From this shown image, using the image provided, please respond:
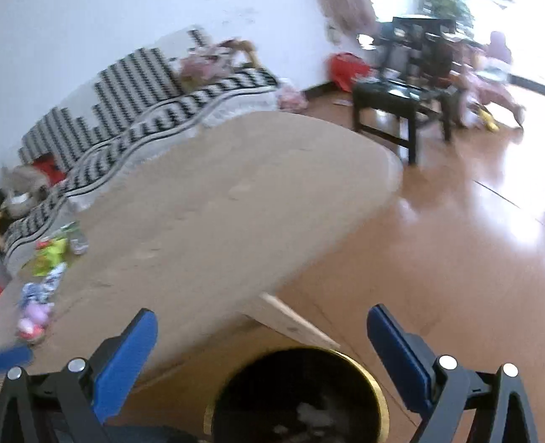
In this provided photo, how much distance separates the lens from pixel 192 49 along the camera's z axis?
1297 millimetres

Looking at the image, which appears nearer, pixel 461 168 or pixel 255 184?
pixel 255 184

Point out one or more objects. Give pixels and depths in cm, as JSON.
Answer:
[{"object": "tan round-edged tabletop", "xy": [219, 197], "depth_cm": 33.9}, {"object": "black-and-white zigzag sofa", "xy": [127, 88], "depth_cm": 122.7}]

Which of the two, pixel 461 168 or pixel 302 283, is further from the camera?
pixel 461 168

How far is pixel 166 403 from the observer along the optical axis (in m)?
0.496

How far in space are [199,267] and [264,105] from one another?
1025 millimetres

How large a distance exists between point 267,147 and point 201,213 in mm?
163

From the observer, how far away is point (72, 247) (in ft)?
1.373

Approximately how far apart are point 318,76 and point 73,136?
190.5 cm

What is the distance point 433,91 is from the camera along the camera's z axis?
89.0cm

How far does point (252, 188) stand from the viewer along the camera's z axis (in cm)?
33.1

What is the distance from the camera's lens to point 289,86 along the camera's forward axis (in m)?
1.813

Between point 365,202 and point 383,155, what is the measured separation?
3.85 inches

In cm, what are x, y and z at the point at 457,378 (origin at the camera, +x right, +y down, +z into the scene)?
(5.7, 4.6, 5.2)

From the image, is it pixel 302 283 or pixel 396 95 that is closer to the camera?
pixel 302 283

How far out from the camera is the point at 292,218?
0.263 m

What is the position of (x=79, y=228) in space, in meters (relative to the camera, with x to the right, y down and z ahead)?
(-0.447, 0.009, 0.481)

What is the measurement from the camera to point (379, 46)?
1.895 meters
